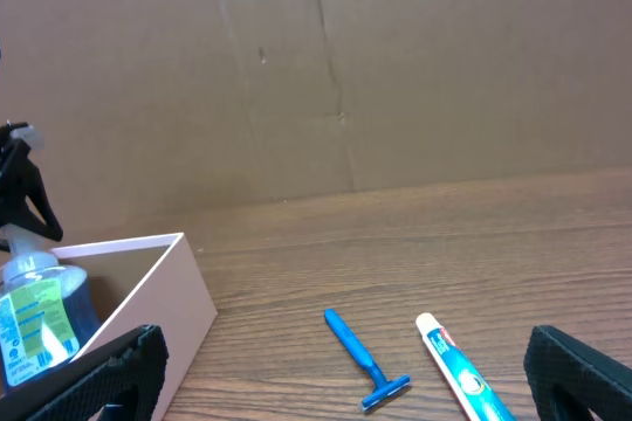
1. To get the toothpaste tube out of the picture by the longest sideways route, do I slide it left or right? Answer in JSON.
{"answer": "left"}
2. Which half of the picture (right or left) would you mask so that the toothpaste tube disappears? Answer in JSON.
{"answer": "right"}
